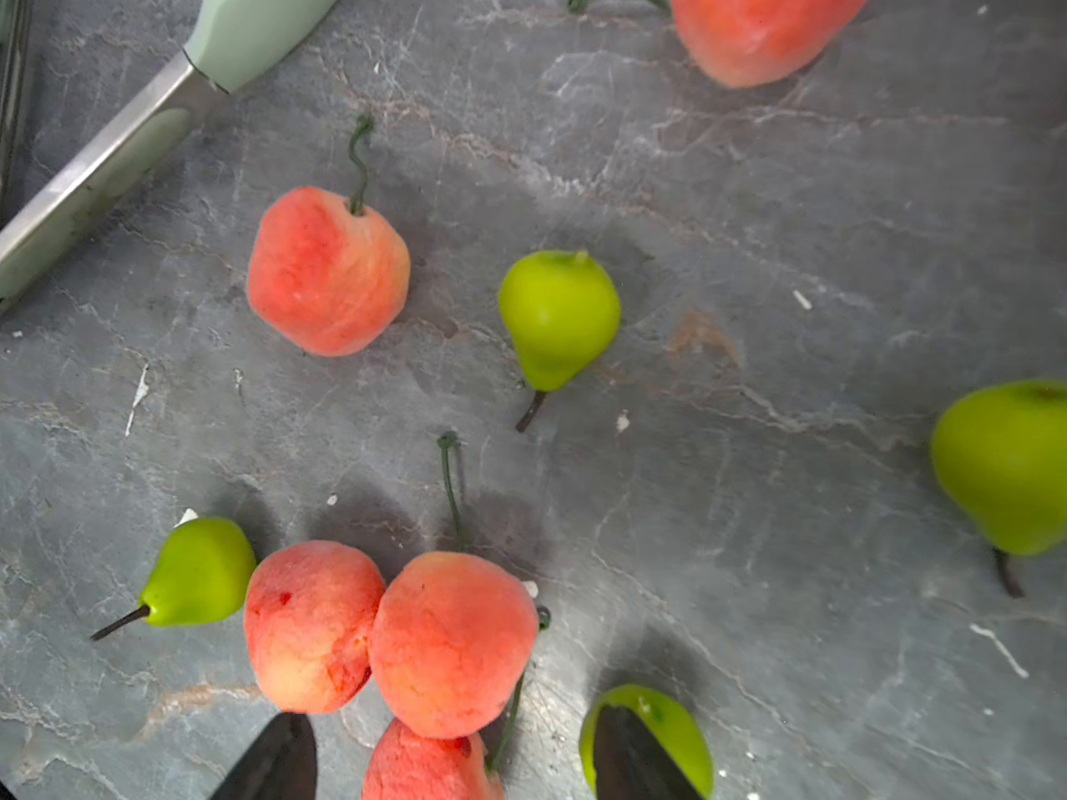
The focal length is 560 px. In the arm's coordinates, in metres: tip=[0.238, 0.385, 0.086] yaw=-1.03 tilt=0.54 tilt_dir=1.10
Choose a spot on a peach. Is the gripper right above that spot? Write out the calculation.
Peach: at (455, 620)
Going straight down, the gripper lands at: (495, 645)
Offset right in the image ≈ -0.009 m
Offset up in the image ≈ 0.004 m
Image right, in the arm's axes = (cos(yaw), sin(yaw)) = (cos(-1.03), sin(-1.03)) = (0.515, -0.857)
Image up, in the arm's axes = (-sin(yaw), cos(yaw)) = (0.857, 0.515)
Move = offset right × image right + offset up × image up = -0.009 × (0.515, -0.857) + 0.004 × (0.857, 0.515) = (-0.001, 0.010) m
Goal = tip + move = (0.238, 0.385) + (-0.001, 0.010) = (0.237, 0.395) m
Distance to move = √((-0.001)² + 0.010²) = 0.010 m
Lined up (within 0.02 m)? 0.010 < 0.02, so yes
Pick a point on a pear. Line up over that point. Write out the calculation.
Pear: at (1045, 453)
Going straight down, the gripper lands at: (495, 645)
Offset right in the image ≈ 0.109 m
Offset up in the image ≈ 0.044 m
Image right, in the arm's axes = (cos(yaw), sin(yaw)) = (cos(-1.03), sin(-1.03)) = (0.515, -0.857)
Image up, in the arm's axes = (-sin(yaw), cos(yaw)) = (0.857, 0.515)
Move = offset right × image right + offset up × image up = 0.109 × (0.515, -0.857) + 0.044 × (0.857, 0.515) = (0.094, -0.071) m
Goal = tip + move = (0.238, 0.385) + (0.094, -0.071) = (0.332, 0.314) m
Distance to move = √(0.094² + (-0.071)²) = 0.118 m
Lined up to begin with (within 0.02 m)? 0.118 ≥ 0.02, so no
